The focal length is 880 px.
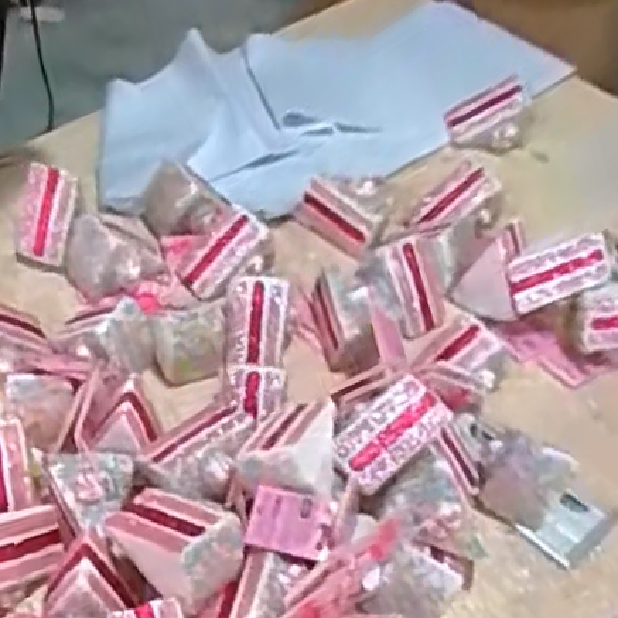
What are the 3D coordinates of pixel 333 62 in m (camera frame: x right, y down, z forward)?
(0.017, -0.280, 1.147)

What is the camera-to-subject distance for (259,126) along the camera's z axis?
3.331ft

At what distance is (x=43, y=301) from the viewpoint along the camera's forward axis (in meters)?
0.843

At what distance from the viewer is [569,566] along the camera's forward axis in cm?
71.8

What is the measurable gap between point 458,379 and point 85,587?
363 millimetres

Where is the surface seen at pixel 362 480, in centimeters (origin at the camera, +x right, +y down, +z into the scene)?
(4.0, 13.1, 67.2)

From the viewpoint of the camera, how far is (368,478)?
0.674 metres

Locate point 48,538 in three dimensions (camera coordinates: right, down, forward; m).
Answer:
(-0.191, 0.168, 0.611)

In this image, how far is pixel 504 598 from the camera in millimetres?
686

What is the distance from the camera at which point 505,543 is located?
716 millimetres

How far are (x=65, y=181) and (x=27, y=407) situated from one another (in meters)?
0.241

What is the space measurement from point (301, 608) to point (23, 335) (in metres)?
0.355

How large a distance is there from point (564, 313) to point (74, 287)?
45.8 centimetres

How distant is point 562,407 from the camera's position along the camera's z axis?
0.852 meters

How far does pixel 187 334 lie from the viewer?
753mm

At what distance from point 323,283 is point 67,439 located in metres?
0.305

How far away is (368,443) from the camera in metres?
0.672
